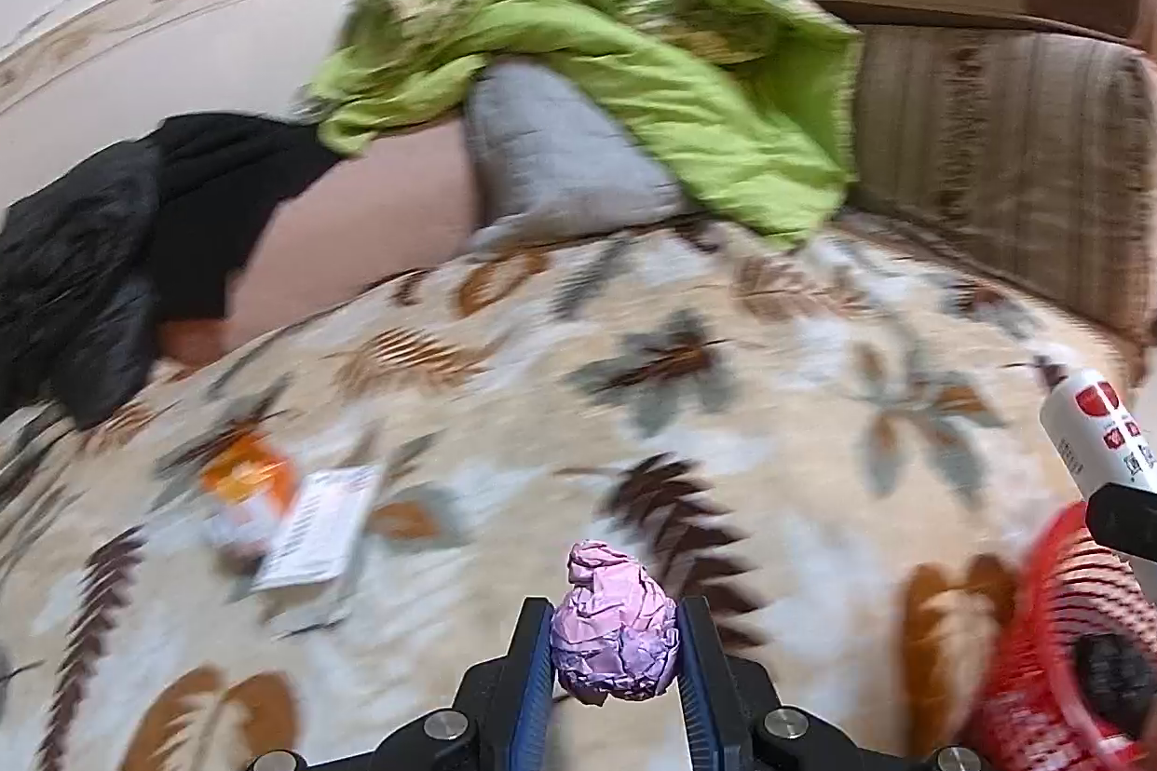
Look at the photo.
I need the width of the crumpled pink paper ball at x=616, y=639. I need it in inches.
1.0 in
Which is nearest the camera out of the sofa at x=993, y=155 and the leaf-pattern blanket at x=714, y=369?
the leaf-pattern blanket
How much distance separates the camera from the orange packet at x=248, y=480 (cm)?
26.6 cm
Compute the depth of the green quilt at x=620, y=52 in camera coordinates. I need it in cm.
58.9 cm
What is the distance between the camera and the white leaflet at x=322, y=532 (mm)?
273 mm
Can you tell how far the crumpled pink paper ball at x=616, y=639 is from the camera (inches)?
4.1 in
